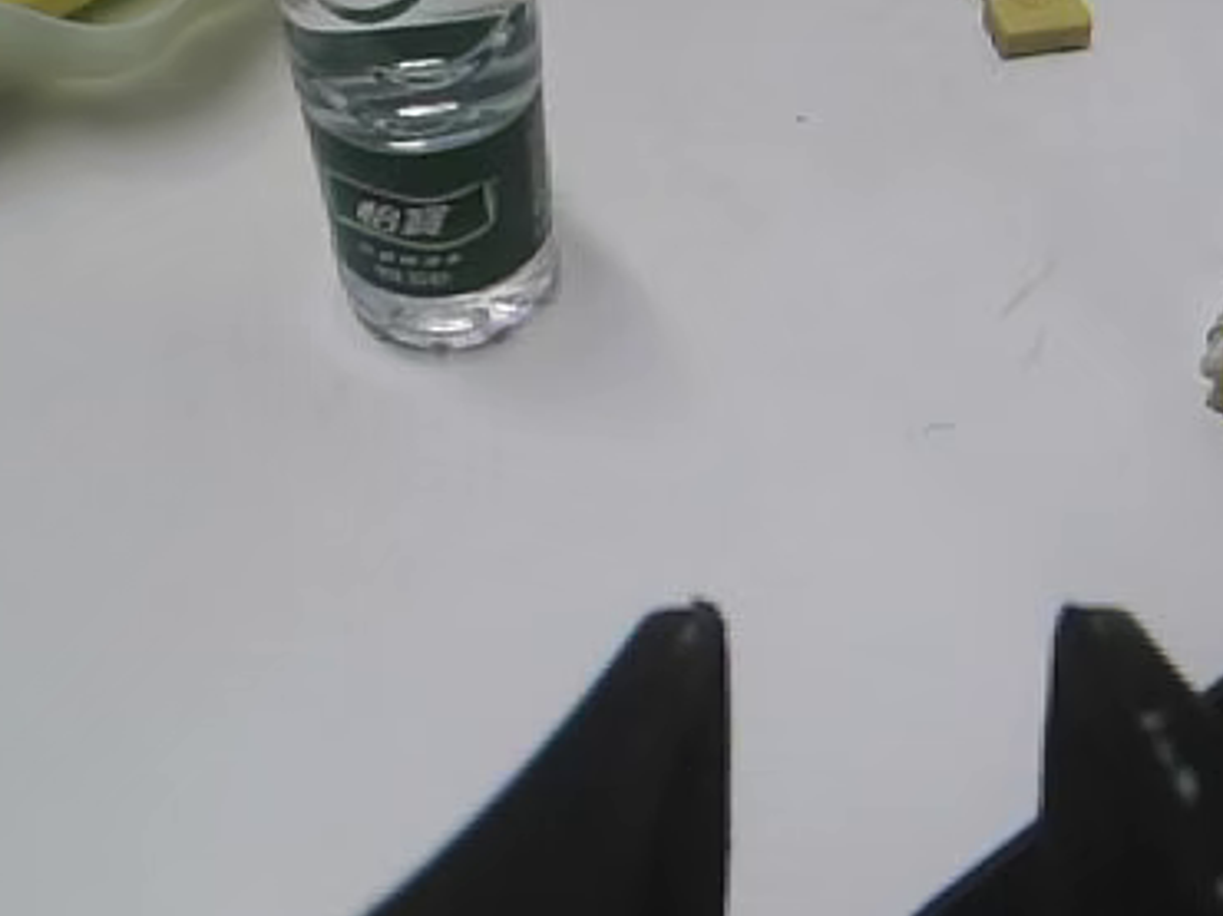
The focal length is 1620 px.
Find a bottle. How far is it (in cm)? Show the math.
Pixel: (411, 34)
Opposite edges: (289, 38), (535, 3)
Apparent size = sqrt((535 - 289)^2 + (38 - 3)^2) = 248 px
Physical size: about 5.4 cm
Depth = focal length * physical size / apparent size = 1620 * 5.4 / 248 = 35.3 cm
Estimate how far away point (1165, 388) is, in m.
0.45
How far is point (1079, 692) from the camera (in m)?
0.10
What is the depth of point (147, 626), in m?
0.38
